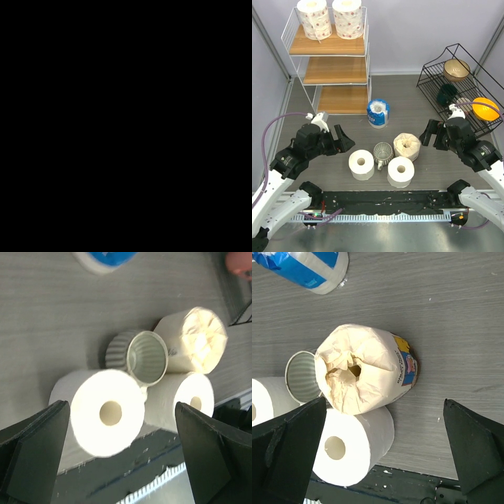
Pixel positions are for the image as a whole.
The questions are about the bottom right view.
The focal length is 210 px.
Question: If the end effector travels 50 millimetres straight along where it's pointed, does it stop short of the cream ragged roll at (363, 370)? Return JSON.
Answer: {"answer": true}

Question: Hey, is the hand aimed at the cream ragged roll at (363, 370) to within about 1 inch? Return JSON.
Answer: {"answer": false}

